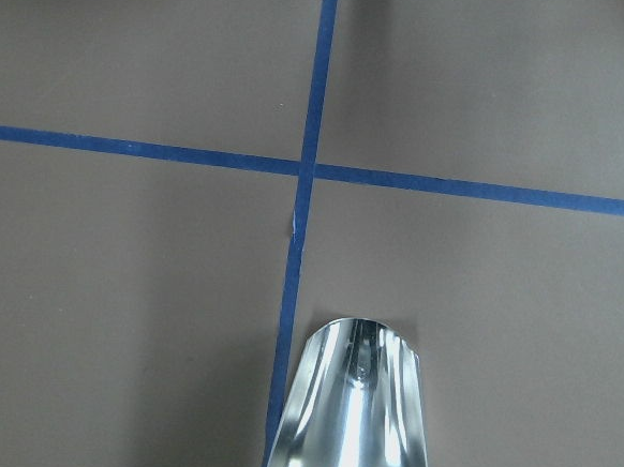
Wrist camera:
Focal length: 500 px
Is the surface at [314, 19] out past 500mm from the camera?
Answer: no
Range to the metal scoop @ [352, 406] (millimeters)? Number only.
Answer: 313
How far is the surface at [466, 197] away from the metal scoop @ [352, 406] (millimeters)? Number only.
Answer: 153
Estimate how far from the lens the surface at [394, 99] is. Answer in millimeters. Number only.
Answer: 326
